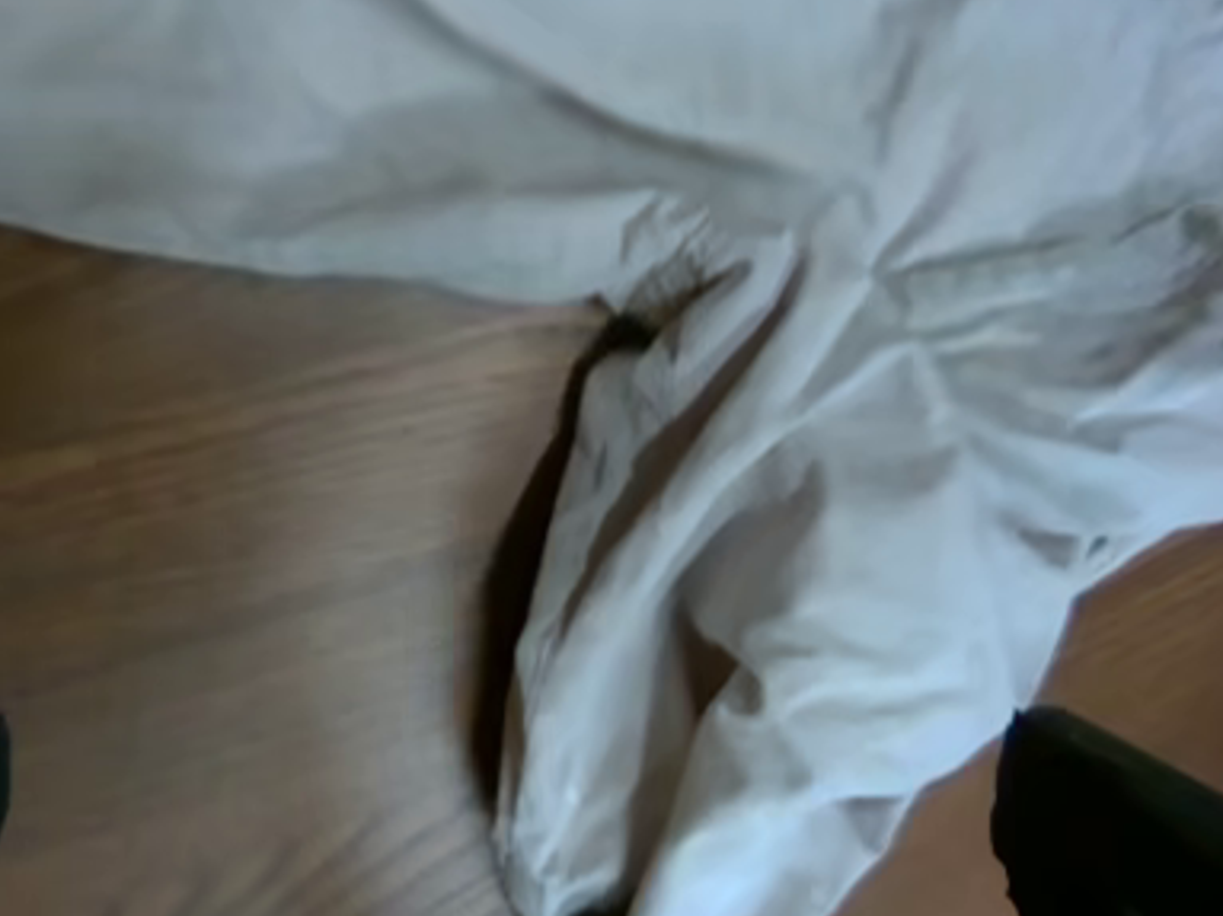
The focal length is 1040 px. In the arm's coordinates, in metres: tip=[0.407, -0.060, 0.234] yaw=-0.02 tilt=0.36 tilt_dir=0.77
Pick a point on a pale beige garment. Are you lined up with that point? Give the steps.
Pale beige garment: pixel (857, 78)
Going straight down, the gripper lands at: (305, 324)
Offset right in the image ≈ 0.193 m
Offset up in the image ≈ 0.083 m
Image right, in the arm's axes = (cos(yaw), sin(yaw)) = (cos(-0.02), sin(-0.02)) = (1.000, -0.020)
Image up, in the arm's axes = (-sin(yaw), cos(yaw)) = (0.020, 1.000)
Move = offset right × image right + offset up × image up = 0.193 × (1.000, -0.020) + 0.083 × (0.020, 1.000) = (0.195, 0.079) m
Goal = tip + move = (0.407, -0.060) + (0.195, 0.079) = (0.602, 0.019) m
Length of the move = √(0.195² + 0.079²) = 0.210 m
Lined up (within 0.02 m)? 0.210 ≥ 0.02, so no
